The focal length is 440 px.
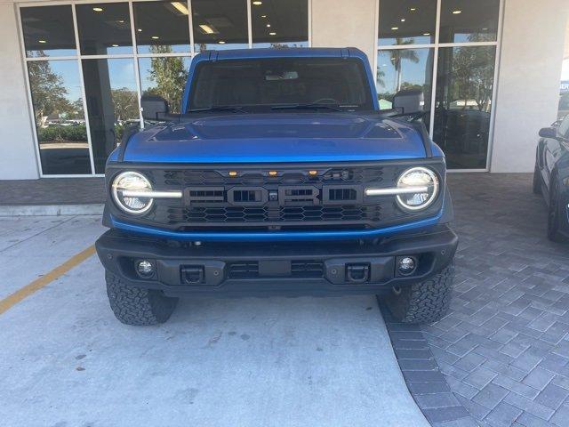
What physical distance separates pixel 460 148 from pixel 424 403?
819 cm

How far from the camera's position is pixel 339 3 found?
28.3 ft

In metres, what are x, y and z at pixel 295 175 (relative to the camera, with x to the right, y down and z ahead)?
(0.06, -0.21, 2.49)

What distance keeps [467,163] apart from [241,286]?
27.5 feet

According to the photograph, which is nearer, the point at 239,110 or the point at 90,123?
the point at 239,110

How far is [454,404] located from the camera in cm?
243

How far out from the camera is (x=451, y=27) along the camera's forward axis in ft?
29.8

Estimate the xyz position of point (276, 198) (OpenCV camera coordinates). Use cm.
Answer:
(-5, -8, 250)

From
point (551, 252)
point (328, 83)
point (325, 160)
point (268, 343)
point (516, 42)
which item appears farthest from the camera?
point (516, 42)

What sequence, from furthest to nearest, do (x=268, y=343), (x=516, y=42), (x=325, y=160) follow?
(x=516, y=42) > (x=268, y=343) > (x=325, y=160)

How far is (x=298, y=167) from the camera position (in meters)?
2.47

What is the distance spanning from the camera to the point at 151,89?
382 inches

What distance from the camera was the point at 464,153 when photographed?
965cm

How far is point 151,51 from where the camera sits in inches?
372

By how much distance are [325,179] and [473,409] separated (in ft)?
4.85

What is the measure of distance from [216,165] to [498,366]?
2115 millimetres

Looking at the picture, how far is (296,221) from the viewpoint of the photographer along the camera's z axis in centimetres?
254

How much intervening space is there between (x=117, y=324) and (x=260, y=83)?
226 centimetres

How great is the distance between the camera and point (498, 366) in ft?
9.05

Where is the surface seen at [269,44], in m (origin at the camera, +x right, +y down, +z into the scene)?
(-0.30, -3.49, 9.21)

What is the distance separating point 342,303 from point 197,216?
163cm

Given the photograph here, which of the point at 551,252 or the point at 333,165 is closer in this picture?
the point at 333,165

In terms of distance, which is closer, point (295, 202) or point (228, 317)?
point (295, 202)
